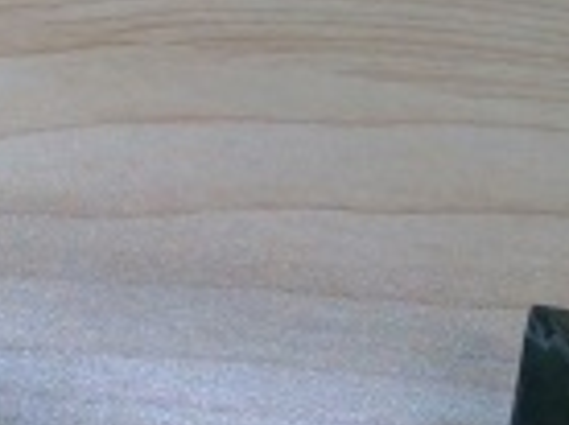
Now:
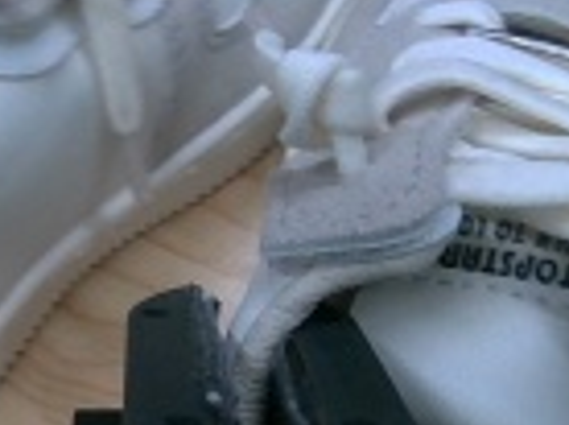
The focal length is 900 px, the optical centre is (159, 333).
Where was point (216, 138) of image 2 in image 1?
out of view
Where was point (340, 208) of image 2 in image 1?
out of view
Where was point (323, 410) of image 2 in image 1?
on the gripper
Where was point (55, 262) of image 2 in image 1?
out of view
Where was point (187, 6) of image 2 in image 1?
out of view
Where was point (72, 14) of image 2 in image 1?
out of view
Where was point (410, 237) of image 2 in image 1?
out of view
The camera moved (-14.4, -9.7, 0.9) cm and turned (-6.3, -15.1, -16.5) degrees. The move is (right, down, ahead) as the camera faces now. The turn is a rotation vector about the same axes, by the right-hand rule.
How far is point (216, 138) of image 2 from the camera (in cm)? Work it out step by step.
Match in image 1: out of view, so can't triangulate
Estimated depth ≈ 15.2 cm
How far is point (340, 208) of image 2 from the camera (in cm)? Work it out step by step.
Match in image 1: out of view, so can't triangulate
Estimated depth ≈ 8.4 cm
